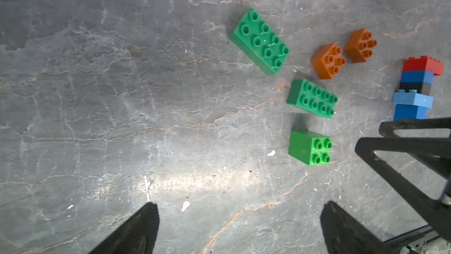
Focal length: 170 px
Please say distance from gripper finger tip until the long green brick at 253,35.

I'd put it at 147 millimetres.

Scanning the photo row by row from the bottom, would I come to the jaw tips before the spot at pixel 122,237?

No.

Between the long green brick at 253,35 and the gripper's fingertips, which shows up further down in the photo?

The gripper's fingertips are further down in the photo.

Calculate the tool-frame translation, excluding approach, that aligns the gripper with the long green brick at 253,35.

The gripper should go 15 millimetres to the right and 72 millimetres up.

